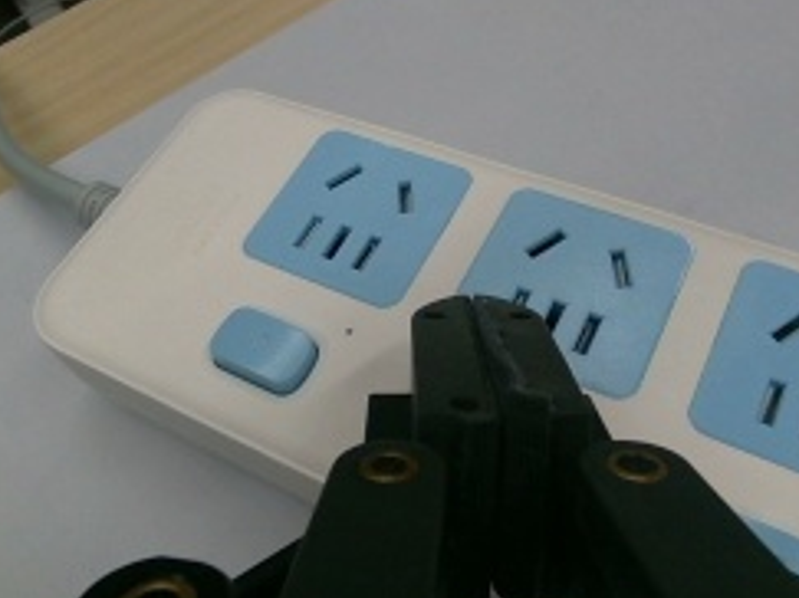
What width must the gripper clear to close on the blue button seen at (264,346), in inches? Number only.
0.4
camera to the blue button seen at (264,346) distance pls
Give it in inches. Number only.
4.8
